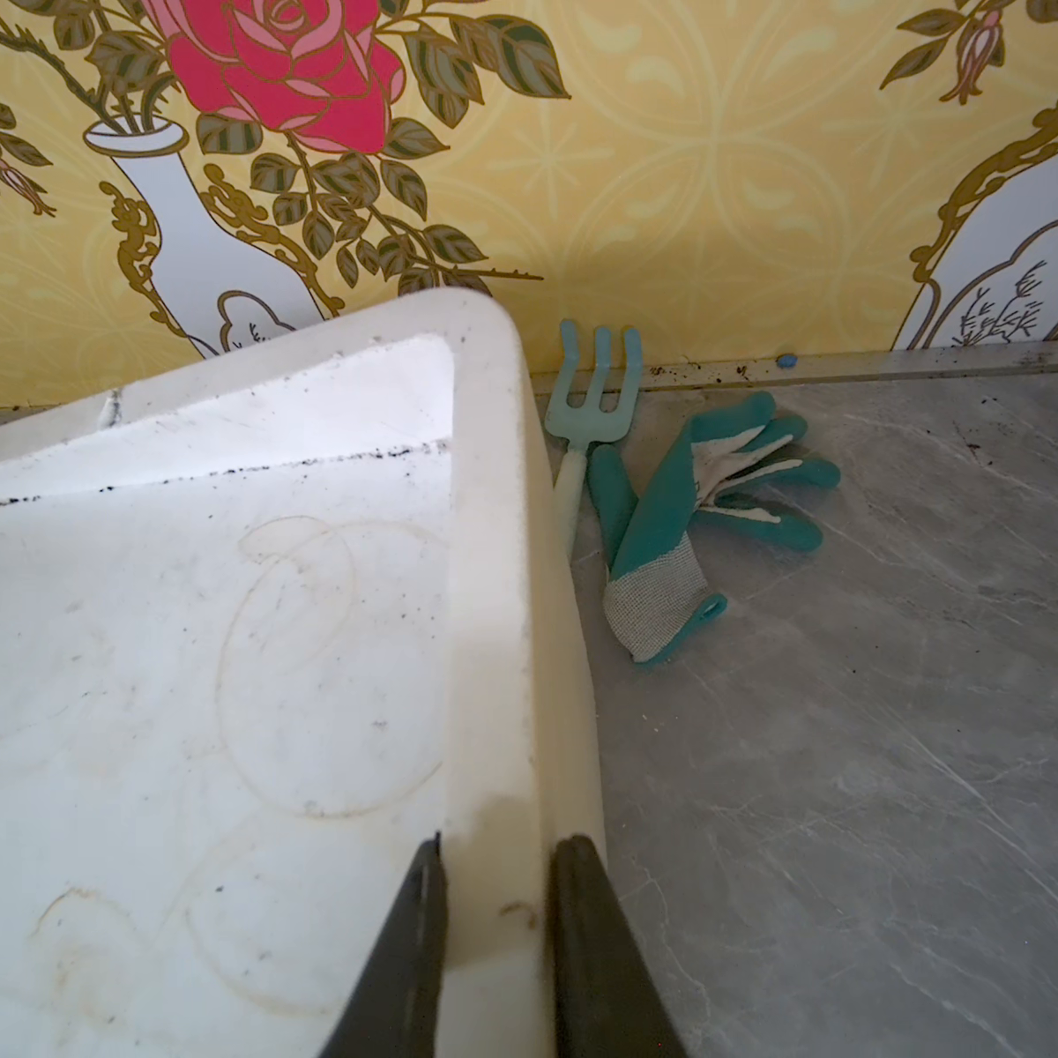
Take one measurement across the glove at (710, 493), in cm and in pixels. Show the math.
True size ~ 16.0 cm
Edges: (608, 569), (805, 424)
Size in the image = sqrt((805 - 608)**2 + (569 - 424)**2) = 245 px
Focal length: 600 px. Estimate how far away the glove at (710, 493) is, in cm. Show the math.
Distance = focal length * true size / size in the image = 600 * 16.0 / 245 = 39.2 cm
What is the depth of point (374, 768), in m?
0.127
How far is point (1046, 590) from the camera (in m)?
0.341
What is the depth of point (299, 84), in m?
0.327
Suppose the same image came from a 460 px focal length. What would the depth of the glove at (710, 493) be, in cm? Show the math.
Distance = focal length * true size / size in the image = 460 * 16.0 / 245 = 30.0 cm
